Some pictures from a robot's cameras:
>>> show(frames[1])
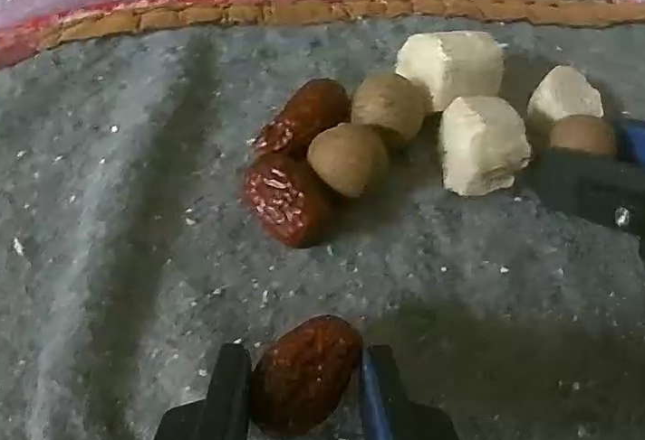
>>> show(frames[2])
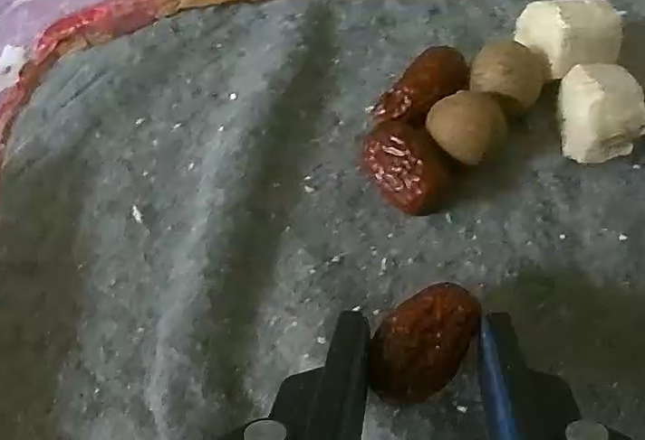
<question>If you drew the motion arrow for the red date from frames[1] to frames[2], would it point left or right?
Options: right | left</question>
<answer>right</answer>
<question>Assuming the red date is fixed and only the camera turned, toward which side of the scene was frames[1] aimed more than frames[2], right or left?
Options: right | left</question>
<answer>right</answer>
